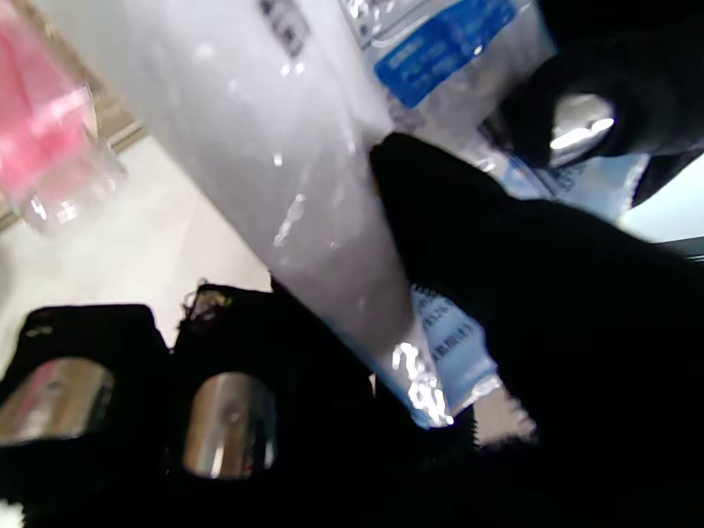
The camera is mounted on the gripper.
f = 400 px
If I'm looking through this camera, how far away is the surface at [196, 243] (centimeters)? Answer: It's roughly 64 cm from the lens.
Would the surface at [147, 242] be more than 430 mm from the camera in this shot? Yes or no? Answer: Yes.
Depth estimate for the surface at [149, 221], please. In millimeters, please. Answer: About 612 mm from the camera.
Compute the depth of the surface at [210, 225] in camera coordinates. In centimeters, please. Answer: Somewhere near 66 cm.
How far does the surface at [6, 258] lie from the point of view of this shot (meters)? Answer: It's about 0.51 m away.
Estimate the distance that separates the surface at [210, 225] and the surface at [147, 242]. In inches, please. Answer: Somewhere around 4 in.
